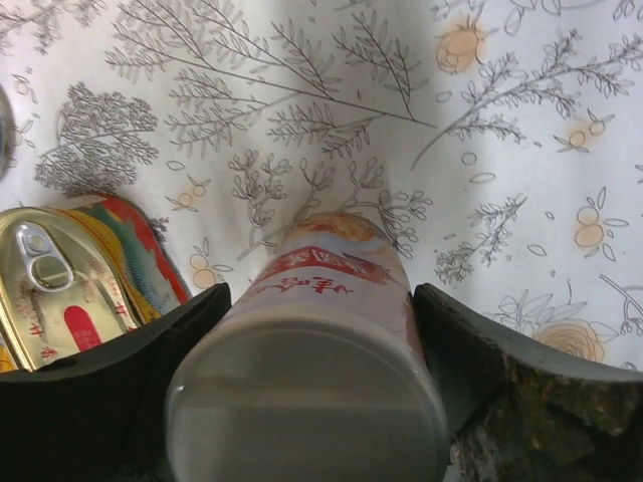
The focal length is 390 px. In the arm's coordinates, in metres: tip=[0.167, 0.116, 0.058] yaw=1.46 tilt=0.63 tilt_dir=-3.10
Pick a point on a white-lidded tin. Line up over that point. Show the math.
White-lidded tin: pixel (322, 382)
Spot straight below the gripper: (323, 294)
Gap right in the picture ≈ 0.009 m
Gap up in the picture ≈ 0.009 m, ignoring height (the point only appears below the landing spot because of the viewpoint)
Picture right, in the arm's axes = (cos(yaw), sin(yaw)) = (cos(1.46), sin(1.46)) = (0.111, 0.994)
Picture up, in the arm's axes = (-sin(yaw), cos(yaw)) = (-0.994, 0.111)
Move = gap right · picture right + gap up · picture up = 0.009 · (0.111, 0.994) + 0.009 · (-0.994, 0.111) = (-0.008, 0.010) m
New position = tip + move = (0.167, 0.116) + (-0.008, 0.010) = (0.159, 0.126) m
Length of the move = √((-0.008)² + 0.010²) = 0.013 m
Already lined up (within 0.02 m)? 0.013 < 0.02, so yes
